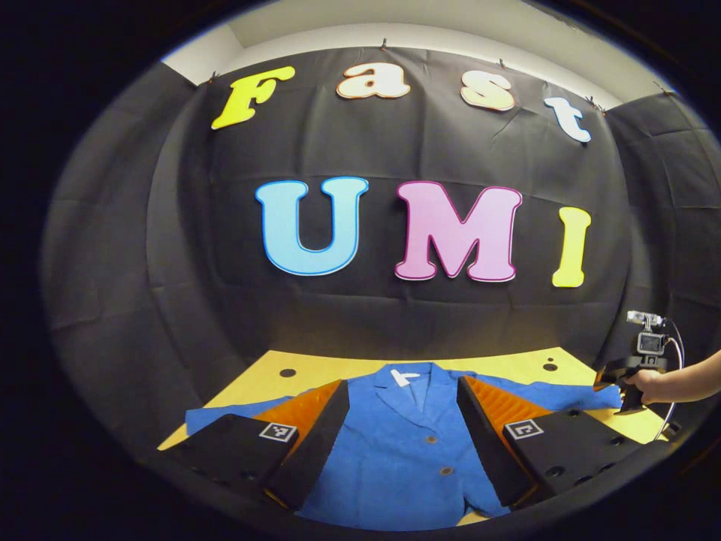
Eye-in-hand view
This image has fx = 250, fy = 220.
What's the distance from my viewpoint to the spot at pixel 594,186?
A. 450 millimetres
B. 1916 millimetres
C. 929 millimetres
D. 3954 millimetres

A.

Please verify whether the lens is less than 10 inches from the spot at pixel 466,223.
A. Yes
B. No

B.

